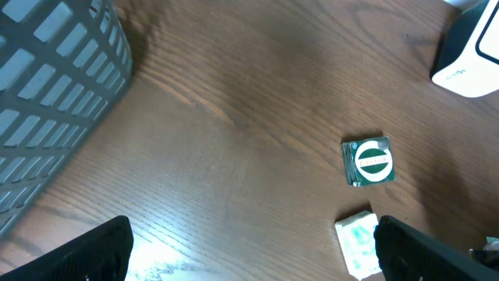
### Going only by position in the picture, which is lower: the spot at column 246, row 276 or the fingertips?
The spot at column 246, row 276.

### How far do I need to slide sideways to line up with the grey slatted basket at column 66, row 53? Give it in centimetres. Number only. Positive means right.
-12.7

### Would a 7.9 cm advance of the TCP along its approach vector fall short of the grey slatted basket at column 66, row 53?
Yes.

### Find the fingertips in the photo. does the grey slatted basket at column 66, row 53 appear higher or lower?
Higher.

